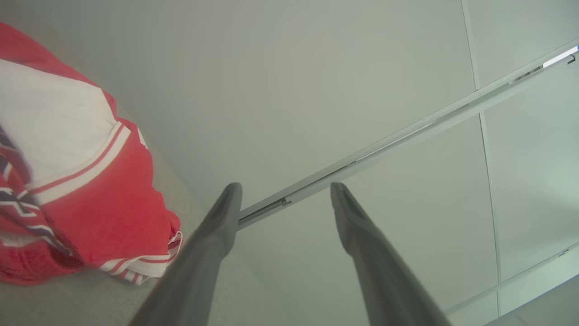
Input: I need to know: is the point at (465, 237) over 43 cm from the camera? Yes or no?
Output: yes
Input: I need to know: is the point at (66, 270) over 7 cm from the camera? Yes or no?
Output: yes
Input: I need to know: is the point at (476, 124) over 200 cm from the camera? Yes or no?
Output: no
Input: I need to know: is the point at (336, 116) over 100 cm from the camera? Yes or no?
Output: no
